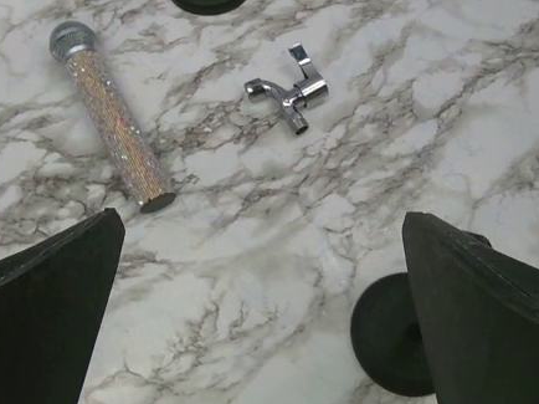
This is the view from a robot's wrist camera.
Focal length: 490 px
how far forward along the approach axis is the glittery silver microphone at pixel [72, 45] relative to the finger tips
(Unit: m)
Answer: 0.344 metres.
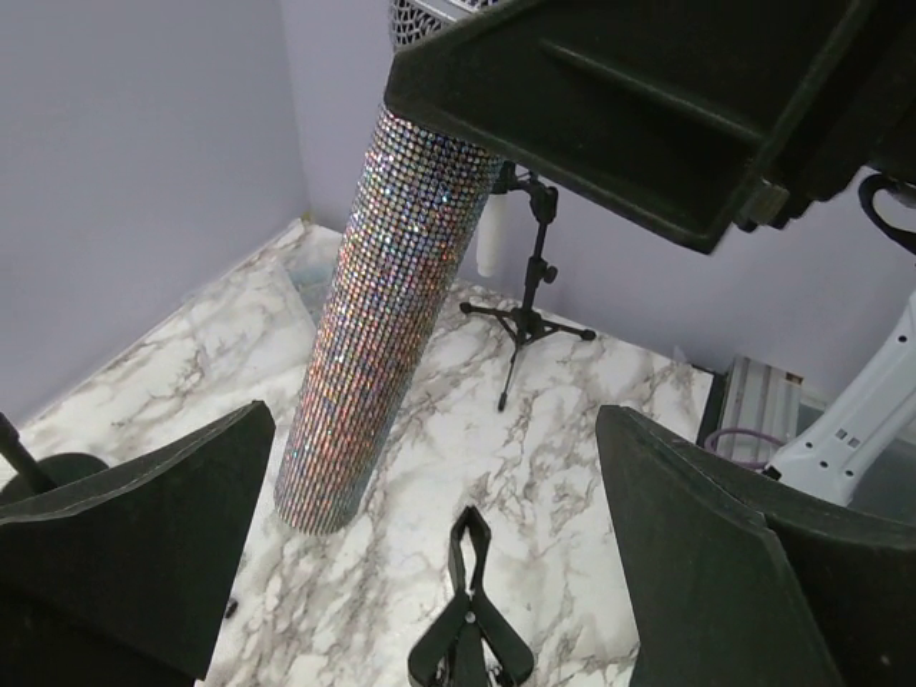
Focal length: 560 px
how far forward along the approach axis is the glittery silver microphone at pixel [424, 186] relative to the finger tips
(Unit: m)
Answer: 0.053 metres.
